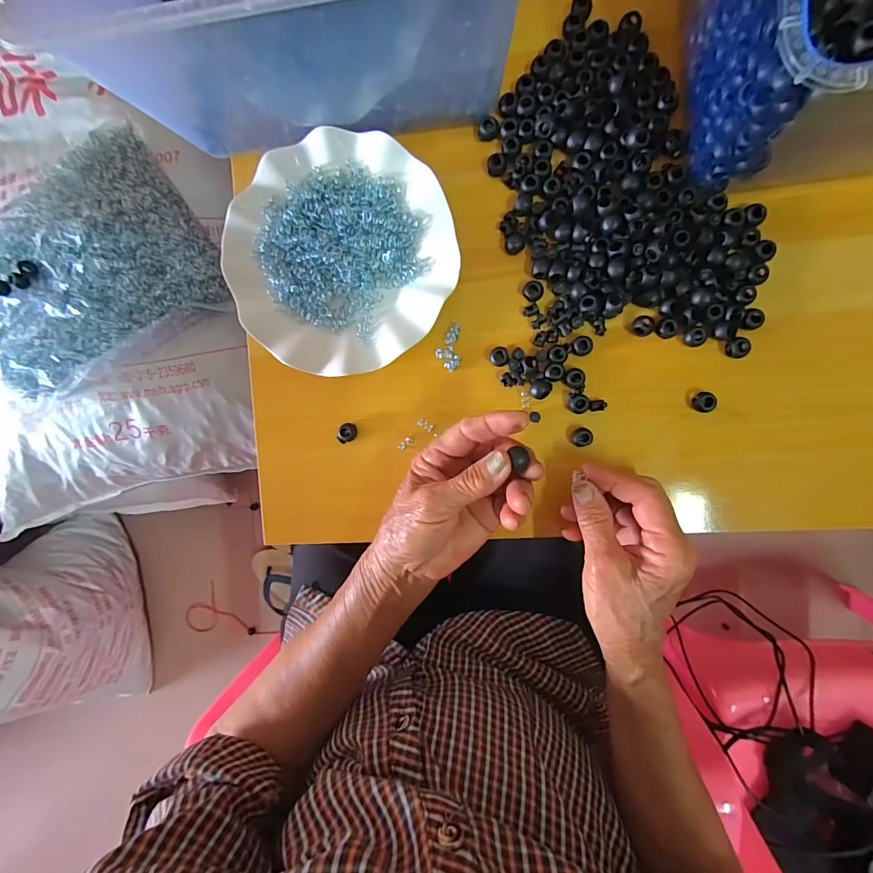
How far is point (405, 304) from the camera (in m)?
0.325
